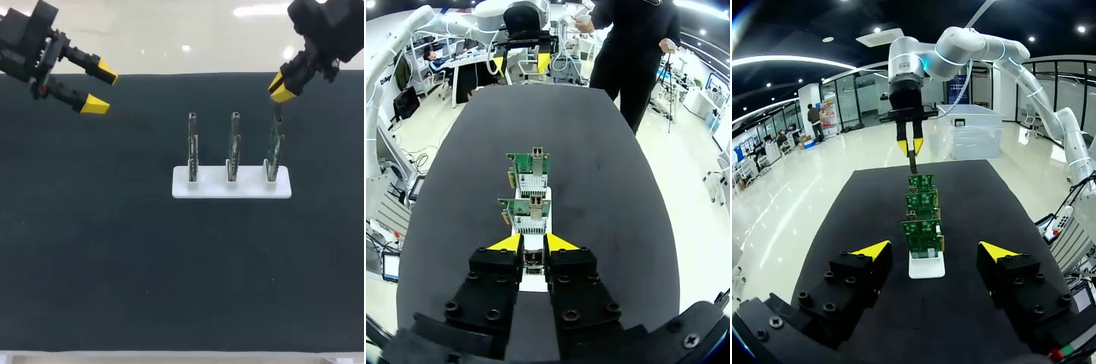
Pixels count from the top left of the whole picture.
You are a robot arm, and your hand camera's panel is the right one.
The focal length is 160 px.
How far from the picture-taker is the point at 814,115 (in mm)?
4412

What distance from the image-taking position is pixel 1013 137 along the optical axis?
3.540 meters

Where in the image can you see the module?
(914,161)

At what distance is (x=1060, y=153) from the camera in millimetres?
2580

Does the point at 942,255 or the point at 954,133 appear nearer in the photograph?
the point at 942,255

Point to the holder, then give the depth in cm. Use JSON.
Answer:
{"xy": [926, 267], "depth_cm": 32.1}

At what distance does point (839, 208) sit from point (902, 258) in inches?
13.00

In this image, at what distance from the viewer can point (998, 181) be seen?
580 millimetres

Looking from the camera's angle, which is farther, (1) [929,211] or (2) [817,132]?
(2) [817,132]

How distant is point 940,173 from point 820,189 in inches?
92.48

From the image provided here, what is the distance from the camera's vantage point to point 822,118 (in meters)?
4.949

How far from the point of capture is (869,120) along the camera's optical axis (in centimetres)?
525.0

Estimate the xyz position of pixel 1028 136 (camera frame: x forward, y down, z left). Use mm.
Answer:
(3619, -1357, -3270)

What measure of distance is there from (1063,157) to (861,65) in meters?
6.736

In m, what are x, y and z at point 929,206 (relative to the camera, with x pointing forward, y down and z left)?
(0.331, 0.052, -0.032)

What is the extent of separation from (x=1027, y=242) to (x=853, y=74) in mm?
6452

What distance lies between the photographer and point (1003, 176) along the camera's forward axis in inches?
79.72

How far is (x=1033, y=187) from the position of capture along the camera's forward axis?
1.704m

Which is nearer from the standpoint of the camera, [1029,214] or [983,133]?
[1029,214]
